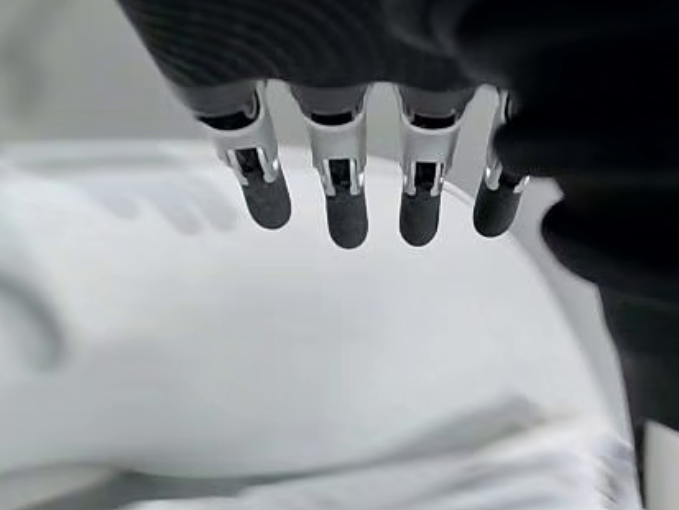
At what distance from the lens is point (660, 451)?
61mm

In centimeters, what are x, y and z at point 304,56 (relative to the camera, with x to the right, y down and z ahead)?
(-0.5, -2.8, 7.8)

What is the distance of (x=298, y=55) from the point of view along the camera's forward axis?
0.077 metres

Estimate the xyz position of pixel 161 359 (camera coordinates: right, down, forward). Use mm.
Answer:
(-101, 60, 298)

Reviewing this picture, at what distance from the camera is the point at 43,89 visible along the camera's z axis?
0.272 m

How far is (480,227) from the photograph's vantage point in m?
0.189

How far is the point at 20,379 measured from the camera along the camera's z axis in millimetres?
267

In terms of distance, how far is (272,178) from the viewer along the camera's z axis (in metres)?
0.162

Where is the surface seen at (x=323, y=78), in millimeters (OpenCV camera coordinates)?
(-2, -27, 82)

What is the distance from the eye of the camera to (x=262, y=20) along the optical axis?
0.072 metres

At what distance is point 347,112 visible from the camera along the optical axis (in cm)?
12.9

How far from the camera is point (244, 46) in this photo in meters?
0.077

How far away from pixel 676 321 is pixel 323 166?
0.117 metres

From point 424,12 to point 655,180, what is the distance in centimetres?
3.1

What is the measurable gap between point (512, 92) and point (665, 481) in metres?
0.053
